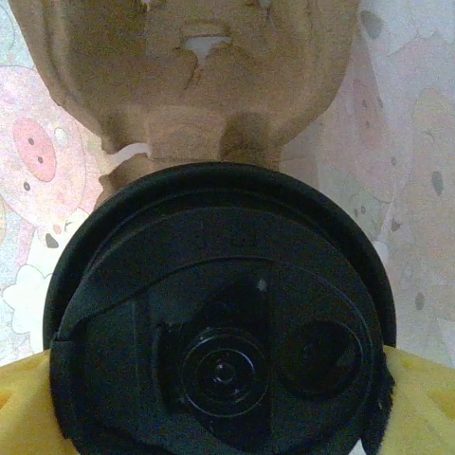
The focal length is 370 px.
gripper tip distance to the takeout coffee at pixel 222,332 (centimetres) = 1.6
